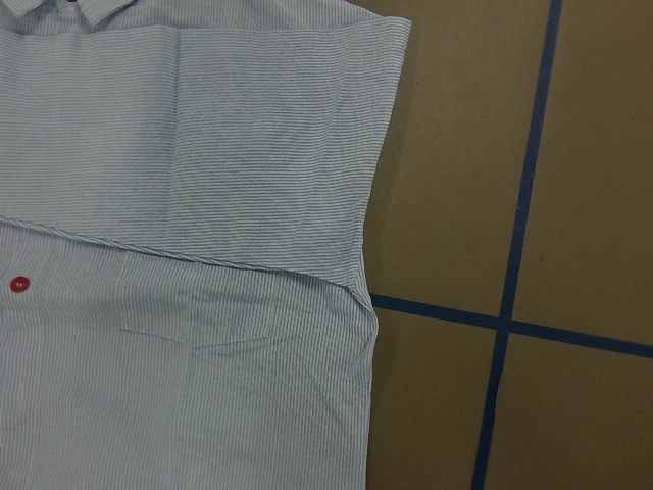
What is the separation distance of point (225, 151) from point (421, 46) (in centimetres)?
18.4

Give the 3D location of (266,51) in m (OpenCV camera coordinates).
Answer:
(-0.049, -0.156, 0.382)

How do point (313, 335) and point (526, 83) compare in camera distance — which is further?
point (526, 83)

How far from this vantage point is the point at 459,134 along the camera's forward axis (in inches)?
15.22

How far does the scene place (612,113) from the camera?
1.290 feet

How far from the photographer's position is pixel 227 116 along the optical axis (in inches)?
14.69

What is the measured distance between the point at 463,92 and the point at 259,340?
0.260 m

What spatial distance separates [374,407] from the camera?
36.4 centimetres

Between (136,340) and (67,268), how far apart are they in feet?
0.243

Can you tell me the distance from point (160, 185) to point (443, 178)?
224 millimetres

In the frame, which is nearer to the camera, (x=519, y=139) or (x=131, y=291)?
(x=131, y=291)

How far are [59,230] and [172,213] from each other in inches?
3.38

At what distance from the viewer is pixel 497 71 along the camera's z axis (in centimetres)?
39.3

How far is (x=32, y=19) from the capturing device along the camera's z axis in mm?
376

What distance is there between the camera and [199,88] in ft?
1.234

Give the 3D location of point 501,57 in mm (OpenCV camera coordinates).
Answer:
(145, -155, 394)

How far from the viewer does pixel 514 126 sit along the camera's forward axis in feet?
1.277

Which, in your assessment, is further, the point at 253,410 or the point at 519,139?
the point at 519,139

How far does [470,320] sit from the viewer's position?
373 mm

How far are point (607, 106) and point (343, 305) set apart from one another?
27.7cm

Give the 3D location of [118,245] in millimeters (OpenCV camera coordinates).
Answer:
(-158, 2, 356)
